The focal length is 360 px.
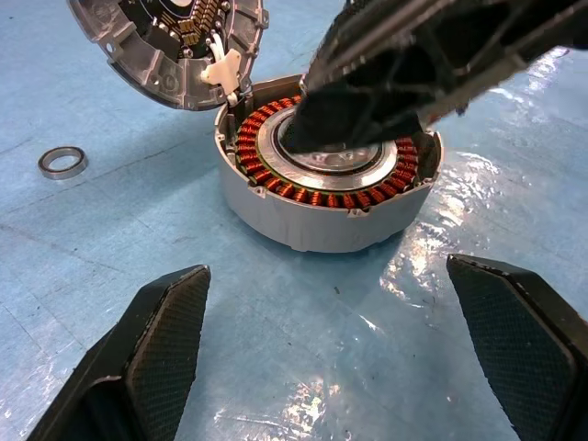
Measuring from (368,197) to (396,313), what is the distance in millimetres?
44

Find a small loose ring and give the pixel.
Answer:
(62, 162)

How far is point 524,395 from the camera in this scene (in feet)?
0.23

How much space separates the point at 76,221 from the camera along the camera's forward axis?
15.0 cm

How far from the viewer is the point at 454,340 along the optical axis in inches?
5.07

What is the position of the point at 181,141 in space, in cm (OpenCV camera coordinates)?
(-5.9, -4.2, 18.8)

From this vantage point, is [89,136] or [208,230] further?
[89,136]

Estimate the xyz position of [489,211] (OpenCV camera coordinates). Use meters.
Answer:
(0.094, -0.006, 0.175)

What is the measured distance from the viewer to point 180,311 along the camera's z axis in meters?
0.08

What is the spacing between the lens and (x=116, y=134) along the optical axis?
0.19 metres

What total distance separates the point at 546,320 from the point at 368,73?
6.0 centimetres

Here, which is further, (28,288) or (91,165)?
(91,165)

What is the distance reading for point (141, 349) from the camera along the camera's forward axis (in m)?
0.06

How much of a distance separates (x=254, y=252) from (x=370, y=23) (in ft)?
0.30

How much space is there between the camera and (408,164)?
146 mm

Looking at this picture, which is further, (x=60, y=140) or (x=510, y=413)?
(x=60, y=140)

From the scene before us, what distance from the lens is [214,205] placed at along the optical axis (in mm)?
162

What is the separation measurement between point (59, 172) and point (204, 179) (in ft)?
0.21
